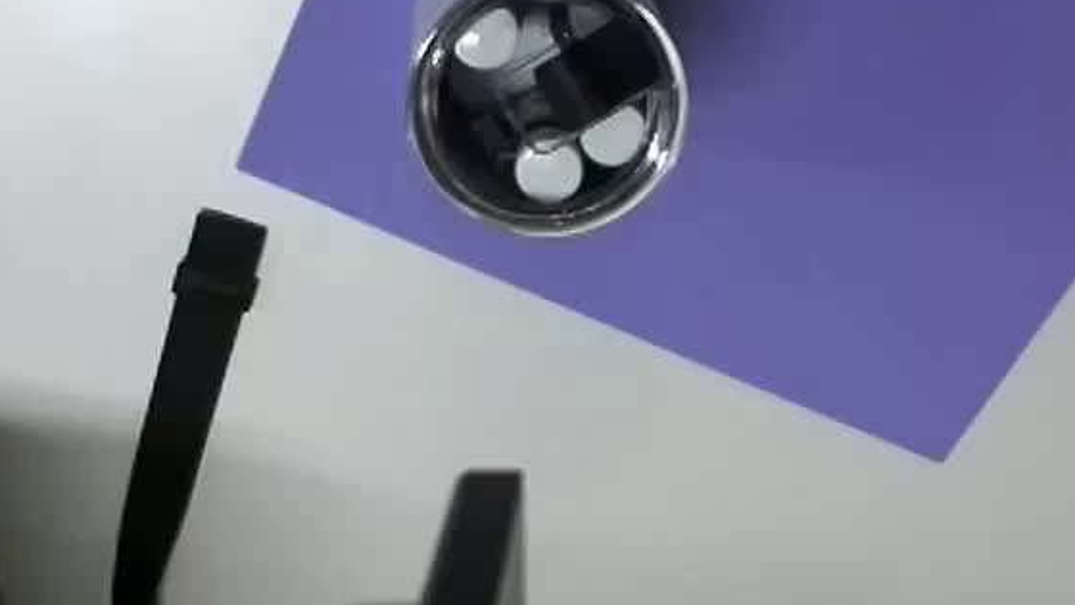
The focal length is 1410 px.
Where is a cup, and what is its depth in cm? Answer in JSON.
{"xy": [548, 85], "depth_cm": 43.4}
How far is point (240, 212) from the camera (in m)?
0.54
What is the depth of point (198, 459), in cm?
59.1
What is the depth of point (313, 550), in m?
0.62
